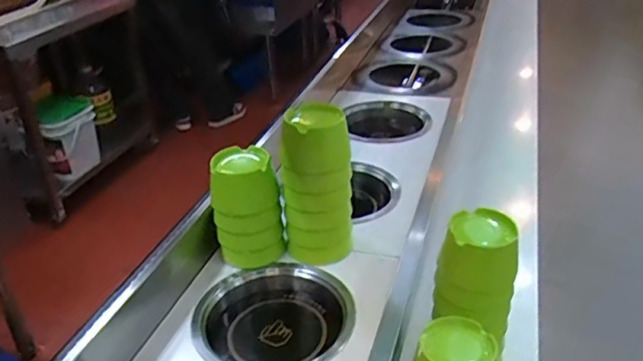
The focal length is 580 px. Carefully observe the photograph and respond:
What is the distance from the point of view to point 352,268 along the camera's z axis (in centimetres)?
90.8

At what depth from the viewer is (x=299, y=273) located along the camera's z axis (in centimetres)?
89.5

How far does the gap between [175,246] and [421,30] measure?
142.1cm

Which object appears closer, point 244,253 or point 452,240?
point 452,240

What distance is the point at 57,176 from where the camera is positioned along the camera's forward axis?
237.3cm

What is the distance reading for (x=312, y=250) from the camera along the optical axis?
924 mm

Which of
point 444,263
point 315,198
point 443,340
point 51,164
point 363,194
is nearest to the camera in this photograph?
point 443,340

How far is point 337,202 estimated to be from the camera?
34.73 inches

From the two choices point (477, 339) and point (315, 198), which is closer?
point (477, 339)

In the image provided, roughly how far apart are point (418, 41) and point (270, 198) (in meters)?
1.261

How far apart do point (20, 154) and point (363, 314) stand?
6.441ft

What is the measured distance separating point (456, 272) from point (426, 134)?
2.027 ft

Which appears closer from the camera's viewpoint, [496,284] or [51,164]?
[496,284]

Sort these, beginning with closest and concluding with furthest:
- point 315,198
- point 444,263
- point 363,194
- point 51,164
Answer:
1. point 444,263
2. point 315,198
3. point 363,194
4. point 51,164

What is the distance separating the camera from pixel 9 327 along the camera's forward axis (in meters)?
1.731

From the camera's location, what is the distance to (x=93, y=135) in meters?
2.478

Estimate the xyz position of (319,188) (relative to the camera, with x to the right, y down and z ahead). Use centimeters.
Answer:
(-0.3, 1.2, 85.6)

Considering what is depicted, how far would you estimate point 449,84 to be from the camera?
160.1 centimetres

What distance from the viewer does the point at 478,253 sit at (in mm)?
749

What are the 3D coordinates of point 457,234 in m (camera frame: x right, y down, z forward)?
(0.179, 0.072, 0.758)

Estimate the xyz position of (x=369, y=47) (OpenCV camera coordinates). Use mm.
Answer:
(159, -438, 1901)

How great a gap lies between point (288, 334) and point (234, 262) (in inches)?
6.21

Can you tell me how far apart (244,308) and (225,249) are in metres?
0.108
